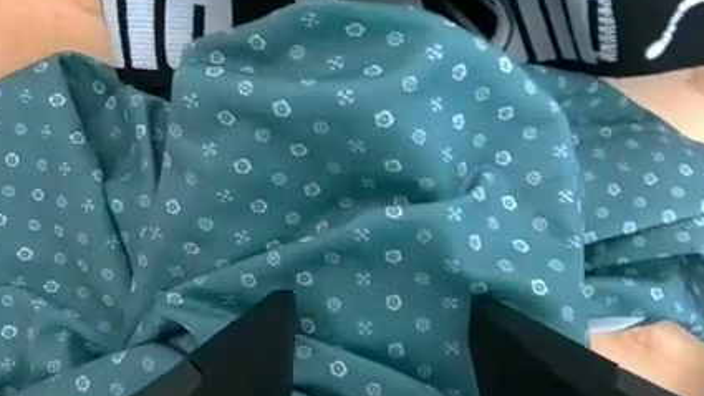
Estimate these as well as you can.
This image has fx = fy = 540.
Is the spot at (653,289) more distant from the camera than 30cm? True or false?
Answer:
False.
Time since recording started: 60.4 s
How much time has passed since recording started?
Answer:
60.4 seconds have passed since recording started.
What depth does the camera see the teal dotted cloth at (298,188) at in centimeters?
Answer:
10.9
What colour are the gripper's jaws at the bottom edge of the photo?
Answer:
Black
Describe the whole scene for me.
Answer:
A wrinkled teal cloth with a small white repeating pattern covers most of the view, lying on a light tan surface. Behind it at the top are black items with white or grey markings, and two dark gripper jaws reach in from the bottom.
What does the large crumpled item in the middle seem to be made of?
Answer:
Thin woven fabric
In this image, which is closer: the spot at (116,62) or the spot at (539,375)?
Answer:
spot at (539,375)
